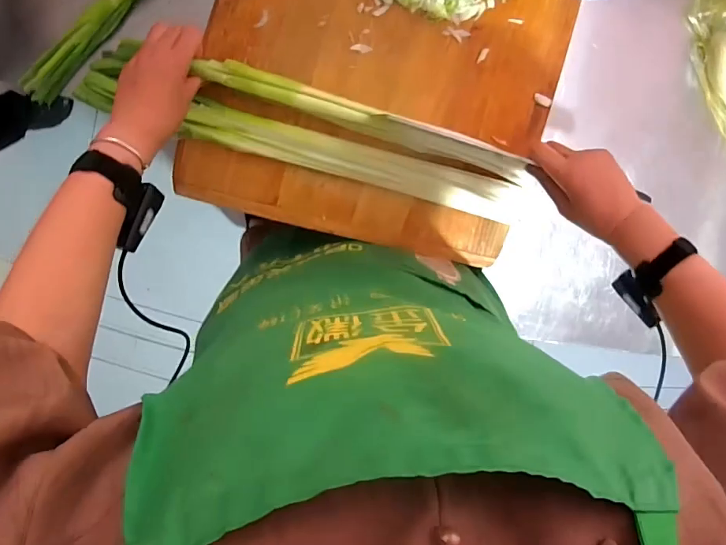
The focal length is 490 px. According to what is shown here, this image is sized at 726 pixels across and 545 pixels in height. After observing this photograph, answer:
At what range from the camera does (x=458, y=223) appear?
0.604m

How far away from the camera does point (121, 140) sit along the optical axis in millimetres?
385

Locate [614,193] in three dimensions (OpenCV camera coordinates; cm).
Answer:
(24.7, -7.2, 42.6)

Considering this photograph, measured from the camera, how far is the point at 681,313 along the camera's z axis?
0.373m

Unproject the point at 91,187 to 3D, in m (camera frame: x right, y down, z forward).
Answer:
(-0.226, -0.062, 0.351)

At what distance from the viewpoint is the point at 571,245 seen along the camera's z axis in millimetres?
673

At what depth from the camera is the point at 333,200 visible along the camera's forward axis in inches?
22.75

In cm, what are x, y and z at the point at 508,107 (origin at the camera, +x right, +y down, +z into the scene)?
(17.9, -20.0, 55.5)

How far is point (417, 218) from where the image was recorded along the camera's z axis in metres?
0.593

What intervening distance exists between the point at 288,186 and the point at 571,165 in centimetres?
31.9

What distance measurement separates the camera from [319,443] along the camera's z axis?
0.550 feet

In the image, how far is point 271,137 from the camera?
523mm

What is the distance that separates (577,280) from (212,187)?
544mm

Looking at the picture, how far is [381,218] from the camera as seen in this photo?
0.591 metres
